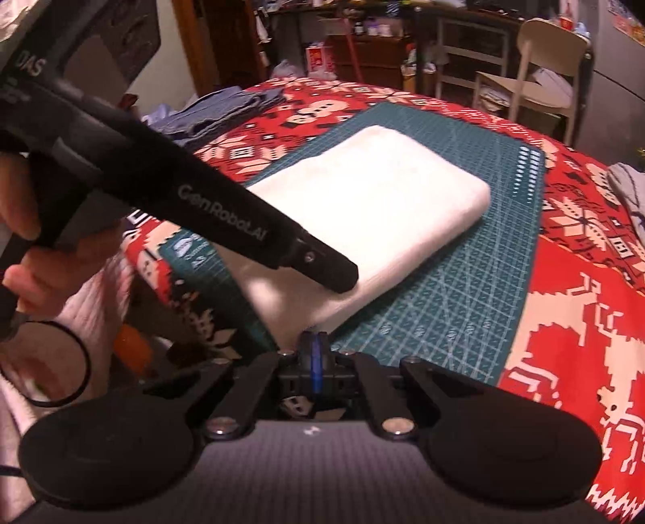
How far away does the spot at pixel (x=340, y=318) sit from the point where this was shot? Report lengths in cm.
The depth is 17.6cm.
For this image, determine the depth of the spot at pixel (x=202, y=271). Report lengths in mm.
Roughly 248mm from the viewpoint.
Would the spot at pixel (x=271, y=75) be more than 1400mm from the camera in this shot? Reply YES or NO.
YES
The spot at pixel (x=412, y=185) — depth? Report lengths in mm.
Around 224mm.
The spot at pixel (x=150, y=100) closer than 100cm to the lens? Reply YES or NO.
NO
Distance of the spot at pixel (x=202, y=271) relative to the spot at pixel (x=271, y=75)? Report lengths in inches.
About 91.3in, straight-line.
